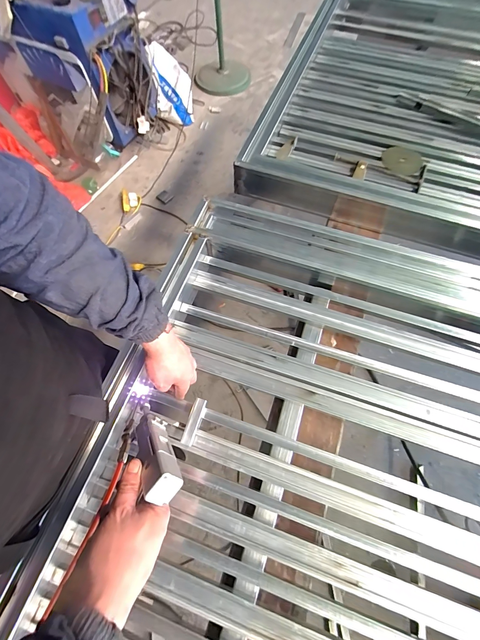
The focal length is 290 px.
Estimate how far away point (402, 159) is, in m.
0.790
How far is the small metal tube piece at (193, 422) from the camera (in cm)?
51.9
